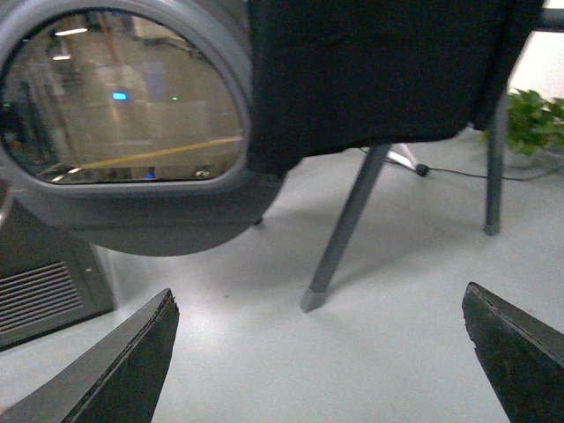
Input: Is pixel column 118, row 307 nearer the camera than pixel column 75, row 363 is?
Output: no
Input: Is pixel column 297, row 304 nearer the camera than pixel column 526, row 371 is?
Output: no
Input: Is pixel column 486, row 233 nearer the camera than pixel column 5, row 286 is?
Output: no
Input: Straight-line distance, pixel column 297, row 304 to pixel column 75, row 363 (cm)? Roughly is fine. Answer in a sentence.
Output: I'd say 83cm.
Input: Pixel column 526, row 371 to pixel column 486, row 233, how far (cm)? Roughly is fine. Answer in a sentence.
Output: It comes to 124cm.
